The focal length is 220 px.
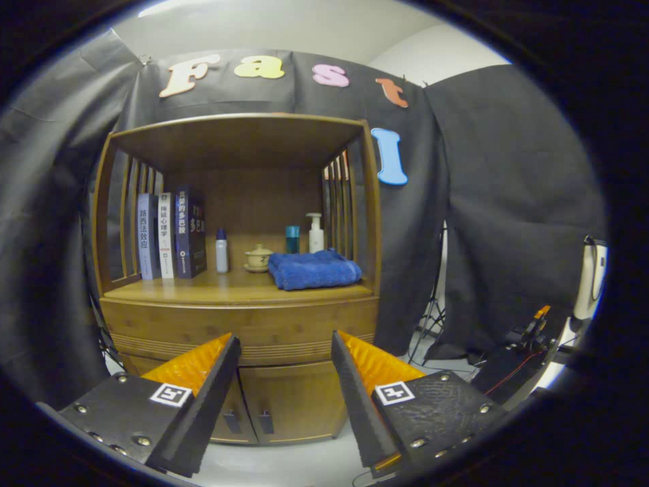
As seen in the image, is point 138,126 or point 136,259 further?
point 138,126

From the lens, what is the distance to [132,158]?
35.5 cm

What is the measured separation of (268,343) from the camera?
34.4 cm

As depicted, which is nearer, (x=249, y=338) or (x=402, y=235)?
(x=249, y=338)

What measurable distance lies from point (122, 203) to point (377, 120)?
1067 millimetres

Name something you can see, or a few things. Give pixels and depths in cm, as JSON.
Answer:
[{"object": "small lidded ceramic cup", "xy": [259, 257], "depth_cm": 58.7}, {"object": "pump bottle", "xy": [316, 233], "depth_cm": 65.7}, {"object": "slatted wooden cabinet", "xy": [236, 135], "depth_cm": 41.2}, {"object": "drawer", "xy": [243, 323], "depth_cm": 32.8}, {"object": "folded blue terry towel", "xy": [314, 270], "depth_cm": 42.8}]

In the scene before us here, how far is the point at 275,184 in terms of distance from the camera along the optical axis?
70.2 cm

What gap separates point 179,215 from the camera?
18.70 inches

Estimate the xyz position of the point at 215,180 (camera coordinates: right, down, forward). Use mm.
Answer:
(-350, -247, 643)

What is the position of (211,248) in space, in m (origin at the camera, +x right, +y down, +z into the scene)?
(-0.363, 0.016, 0.653)

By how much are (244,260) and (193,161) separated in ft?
1.308

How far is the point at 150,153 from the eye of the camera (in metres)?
0.388

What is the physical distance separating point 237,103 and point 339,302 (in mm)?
894

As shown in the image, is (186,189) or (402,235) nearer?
(186,189)

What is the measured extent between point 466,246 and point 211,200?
3.801ft

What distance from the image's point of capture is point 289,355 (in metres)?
0.356

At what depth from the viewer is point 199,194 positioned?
1.896 feet

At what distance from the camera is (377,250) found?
1.321ft
